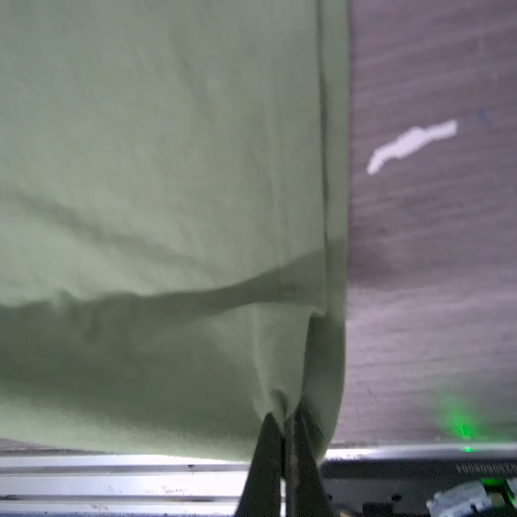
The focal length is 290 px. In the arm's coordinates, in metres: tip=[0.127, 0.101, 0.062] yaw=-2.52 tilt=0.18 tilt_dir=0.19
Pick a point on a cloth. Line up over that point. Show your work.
Cloth: at (118, 144)
Spot straight below the gripper: (301, 325)
Gap right in the image: about -0.071 m
Gap up in the image: about 0.078 m
Image right, in the arm's axes = (cos(yaw), sin(yaw)) = (cos(-2.52), sin(-2.52)) = (-0.813, -0.582)
Image up, in the arm's axes = (-sin(yaw), cos(yaw)) = (0.582, -0.813)
Move = gap right * image right + gap up * image up = -0.071 * (-0.813, -0.582) + 0.078 * (0.582, -0.813) = (0.103, -0.022) m
Goal = tip + move = (0.127, 0.101) + (0.103, -0.022) = (0.230, 0.079) m
Length of the move = sqrt(0.103^2 + (-0.022)^2) = 0.105 m
Lined up before the move (within 0.02 m)? 0.105 >= 0.02, so no
